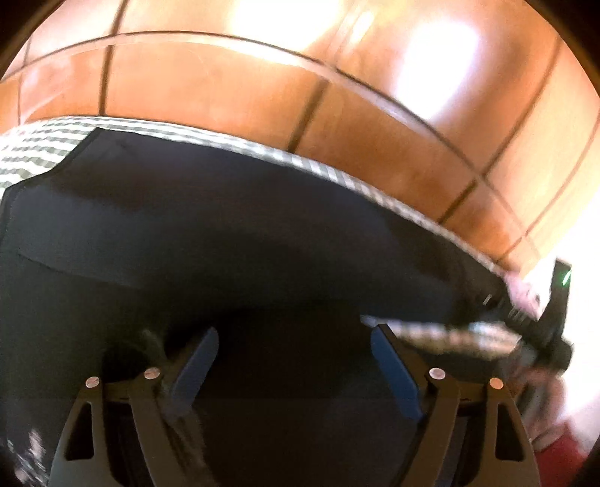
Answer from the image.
Operator: In this picture, how far from the camera is the spot at pixel (x=449, y=420)? A rough figure will do.
Robot: approx. 4 cm
Operator: Distance from camera: which is greater, the spot at pixel (x=138, y=253) or the spot at pixel (x=417, y=109)?
Robot: the spot at pixel (x=417, y=109)
Operator: Taking depth into account, what's the distance between the spot at pixel (x=417, y=109) and the spot at pixel (x=263, y=71)? A rough figure will do.
Robot: approx. 25 cm
Operator: Next: the spot at pixel (x=138, y=250) or the spot at pixel (x=362, y=86), which is closer to the camera?
Robot: the spot at pixel (x=138, y=250)
Operator: Is the spot at pixel (x=263, y=71) or is the spot at pixel (x=237, y=374) the farther one from the camera?
Robot: the spot at pixel (x=263, y=71)
